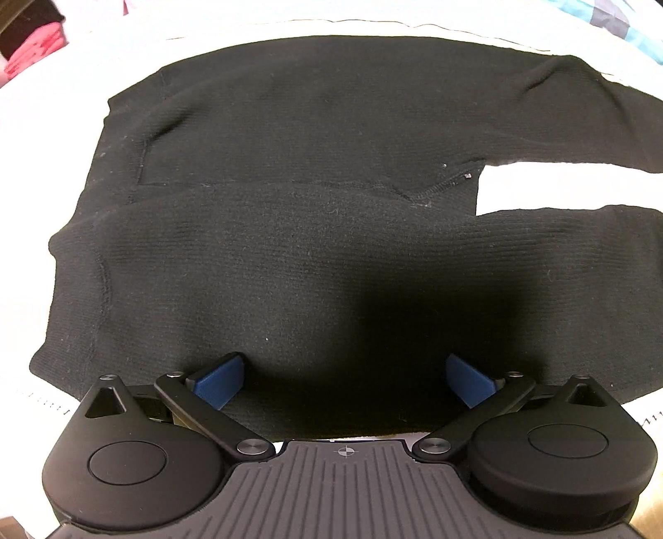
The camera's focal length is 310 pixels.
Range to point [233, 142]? Approximately 160 mm.
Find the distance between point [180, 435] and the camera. Approximately 59 mm.
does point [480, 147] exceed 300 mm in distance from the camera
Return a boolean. False
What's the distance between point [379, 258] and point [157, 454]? Approximately 108 mm.
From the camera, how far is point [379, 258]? Approximately 130 mm.
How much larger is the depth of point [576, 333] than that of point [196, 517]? Approximately 85 mm.
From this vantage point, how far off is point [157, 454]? Approximately 50 mm.
